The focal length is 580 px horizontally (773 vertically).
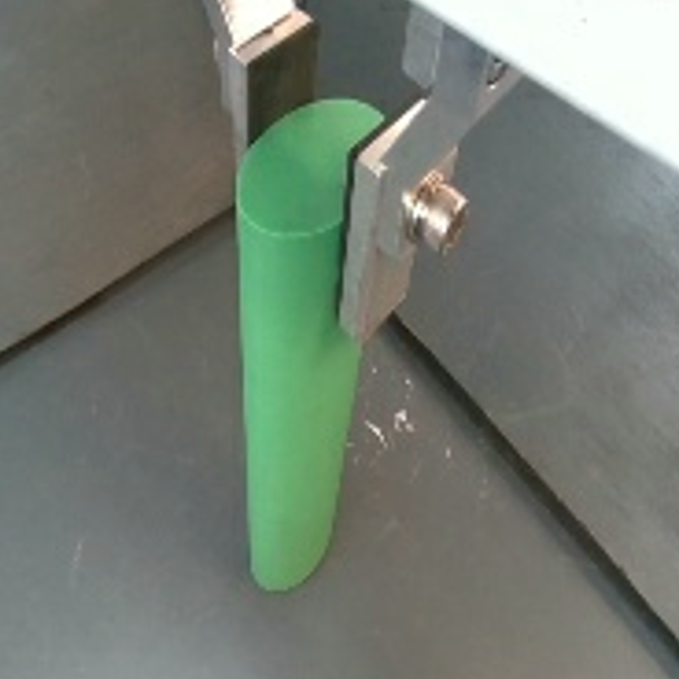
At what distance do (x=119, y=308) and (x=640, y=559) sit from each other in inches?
10.15

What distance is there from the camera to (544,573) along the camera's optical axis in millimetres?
256

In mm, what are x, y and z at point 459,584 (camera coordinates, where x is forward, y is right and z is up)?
(249, 51, -78)

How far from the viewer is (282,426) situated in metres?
0.17

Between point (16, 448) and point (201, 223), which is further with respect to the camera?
point (201, 223)

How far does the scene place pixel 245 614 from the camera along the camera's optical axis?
9.09 inches

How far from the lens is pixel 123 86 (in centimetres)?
29.4

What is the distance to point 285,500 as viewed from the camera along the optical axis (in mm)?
195

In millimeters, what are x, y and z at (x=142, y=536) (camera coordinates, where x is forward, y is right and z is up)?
(240, -85, -64)

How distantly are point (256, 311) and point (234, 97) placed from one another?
39 mm

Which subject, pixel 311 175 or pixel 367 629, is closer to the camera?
pixel 311 175

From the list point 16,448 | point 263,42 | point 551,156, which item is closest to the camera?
point 263,42

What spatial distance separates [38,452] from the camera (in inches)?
9.96

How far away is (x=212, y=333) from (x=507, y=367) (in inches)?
5.74

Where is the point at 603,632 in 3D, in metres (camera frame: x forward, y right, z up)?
(0.247, 0.109, -0.092)

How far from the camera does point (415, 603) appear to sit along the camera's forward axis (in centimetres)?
24.2

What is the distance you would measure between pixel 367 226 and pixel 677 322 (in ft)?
0.61

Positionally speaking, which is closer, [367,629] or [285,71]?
[285,71]

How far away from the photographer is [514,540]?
0.26 metres

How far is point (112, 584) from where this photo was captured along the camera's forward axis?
229mm

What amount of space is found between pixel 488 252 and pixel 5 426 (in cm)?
23.8

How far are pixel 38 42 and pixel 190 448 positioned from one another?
0.542 feet

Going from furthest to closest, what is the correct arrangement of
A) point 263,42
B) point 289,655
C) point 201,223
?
point 201,223
point 289,655
point 263,42
